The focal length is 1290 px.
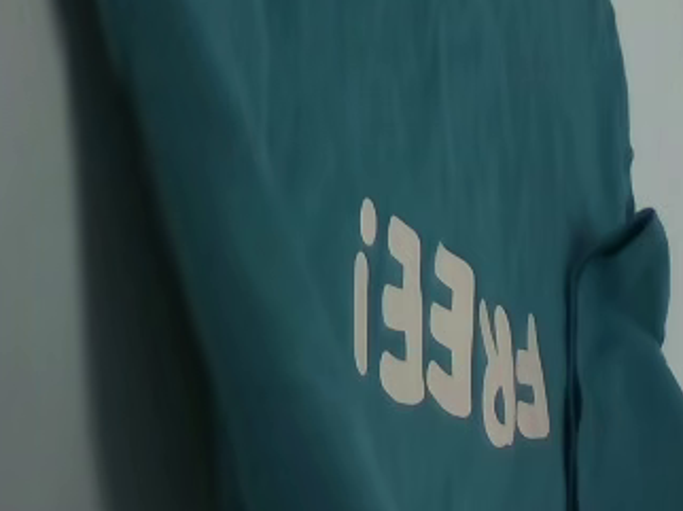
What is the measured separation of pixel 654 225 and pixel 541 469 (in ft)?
0.58

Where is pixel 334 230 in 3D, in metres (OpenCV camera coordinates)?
(-0.002, -0.007, 0.351)

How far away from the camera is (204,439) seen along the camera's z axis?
0.912ft

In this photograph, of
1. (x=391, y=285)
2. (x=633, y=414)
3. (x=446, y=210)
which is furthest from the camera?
(x=633, y=414)

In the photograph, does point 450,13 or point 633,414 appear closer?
point 450,13

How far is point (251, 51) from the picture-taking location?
0.31 metres

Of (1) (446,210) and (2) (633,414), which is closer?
(1) (446,210)

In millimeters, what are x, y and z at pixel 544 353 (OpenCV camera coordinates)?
(78, 38, 513)

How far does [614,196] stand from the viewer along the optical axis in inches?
25.22

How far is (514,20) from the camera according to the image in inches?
21.37

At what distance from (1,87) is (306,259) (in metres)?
0.11

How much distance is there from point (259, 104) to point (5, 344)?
0.11 metres

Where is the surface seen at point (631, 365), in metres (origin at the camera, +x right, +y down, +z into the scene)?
(0.126, 0.049, 0.586)

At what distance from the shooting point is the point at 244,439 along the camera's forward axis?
25.6cm

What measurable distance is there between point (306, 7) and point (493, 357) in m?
0.16

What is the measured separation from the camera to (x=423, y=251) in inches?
16.14

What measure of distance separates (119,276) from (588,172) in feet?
1.29

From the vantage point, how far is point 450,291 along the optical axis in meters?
0.43

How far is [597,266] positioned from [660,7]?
34.8 centimetres

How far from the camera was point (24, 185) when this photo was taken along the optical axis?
0.778 ft

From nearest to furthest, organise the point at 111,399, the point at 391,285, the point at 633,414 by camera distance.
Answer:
the point at 111,399 → the point at 391,285 → the point at 633,414

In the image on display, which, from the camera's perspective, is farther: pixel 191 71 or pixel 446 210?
pixel 446 210

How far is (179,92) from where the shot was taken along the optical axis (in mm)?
259
